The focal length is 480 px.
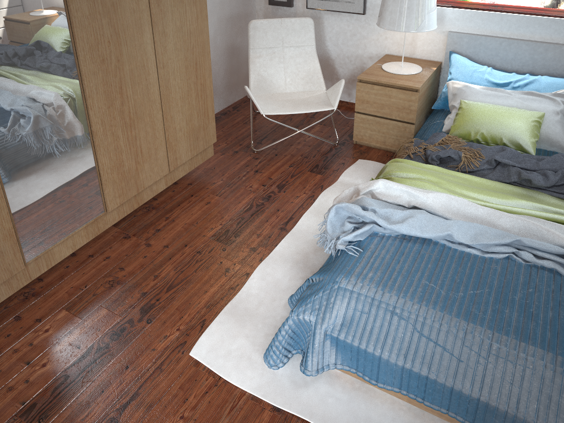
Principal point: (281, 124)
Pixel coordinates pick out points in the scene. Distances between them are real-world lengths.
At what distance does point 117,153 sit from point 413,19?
1983 millimetres

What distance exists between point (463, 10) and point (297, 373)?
263 centimetres

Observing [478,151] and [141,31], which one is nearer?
[141,31]

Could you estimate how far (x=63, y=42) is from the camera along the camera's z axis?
1949 mm

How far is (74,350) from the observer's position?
189 cm

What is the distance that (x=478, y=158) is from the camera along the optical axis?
2498 mm

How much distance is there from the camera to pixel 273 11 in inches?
163

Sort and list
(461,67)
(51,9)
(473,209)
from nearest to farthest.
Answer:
(51,9) < (473,209) < (461,67)

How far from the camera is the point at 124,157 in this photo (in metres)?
2.36

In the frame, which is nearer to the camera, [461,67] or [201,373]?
[201,373]

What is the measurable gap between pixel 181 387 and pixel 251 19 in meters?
3.08

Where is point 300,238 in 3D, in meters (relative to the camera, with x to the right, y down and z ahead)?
(0.10, 0.59, 2.47)

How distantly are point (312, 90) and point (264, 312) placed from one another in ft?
6.38

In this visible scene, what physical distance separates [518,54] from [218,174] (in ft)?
7.11

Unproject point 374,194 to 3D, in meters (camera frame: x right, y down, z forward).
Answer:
(0.43, 0.33, 2.23)

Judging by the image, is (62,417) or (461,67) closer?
(62,417)

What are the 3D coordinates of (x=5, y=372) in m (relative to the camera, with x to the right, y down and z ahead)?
(-1.04, 0.93, 1.80)

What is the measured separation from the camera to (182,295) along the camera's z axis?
84.7 inches

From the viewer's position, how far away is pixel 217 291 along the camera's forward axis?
2174 millimetres

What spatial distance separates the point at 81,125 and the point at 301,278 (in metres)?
1.20

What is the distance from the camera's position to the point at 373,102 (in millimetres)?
3268

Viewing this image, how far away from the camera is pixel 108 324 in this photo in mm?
2008

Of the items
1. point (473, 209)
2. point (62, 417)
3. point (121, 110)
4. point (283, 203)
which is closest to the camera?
point (62, 417)
